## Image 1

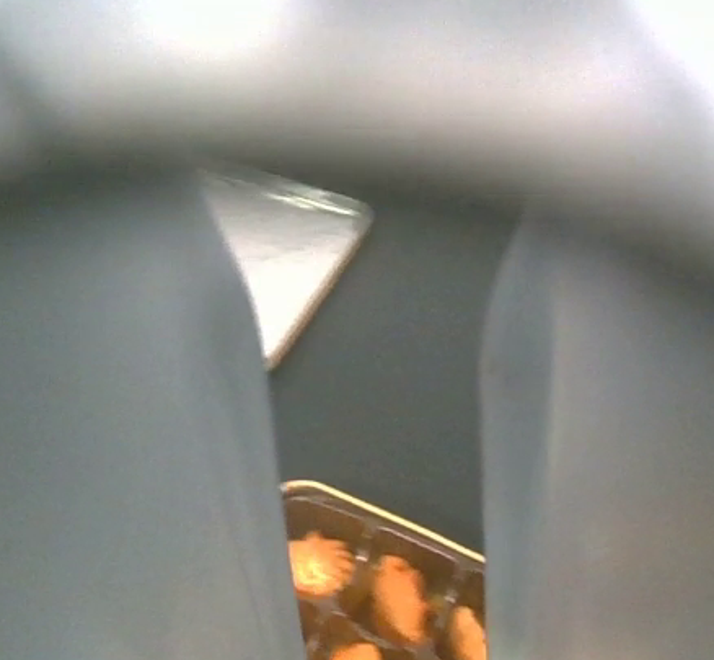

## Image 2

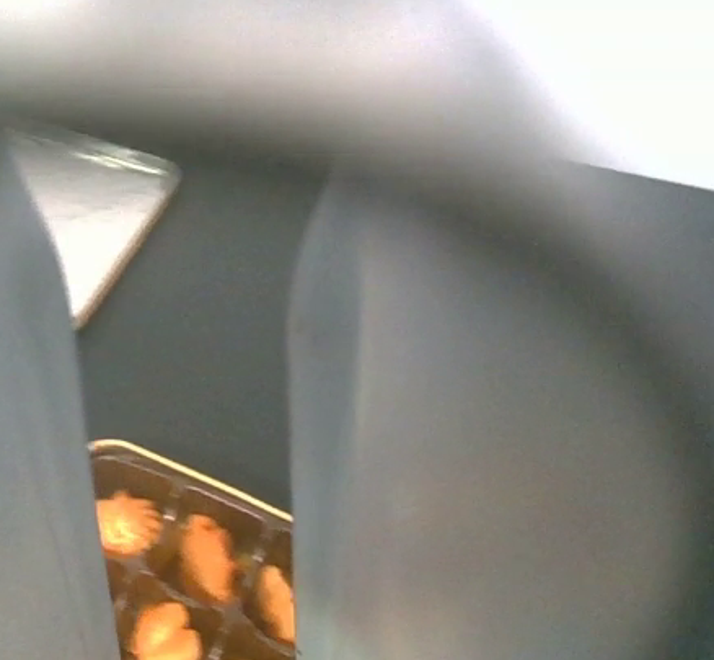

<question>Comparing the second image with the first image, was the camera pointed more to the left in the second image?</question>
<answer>No</answer>
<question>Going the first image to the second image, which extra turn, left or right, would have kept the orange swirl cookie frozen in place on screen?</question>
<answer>Left</answer>
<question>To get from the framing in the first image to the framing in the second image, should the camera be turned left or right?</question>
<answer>Right</answer>
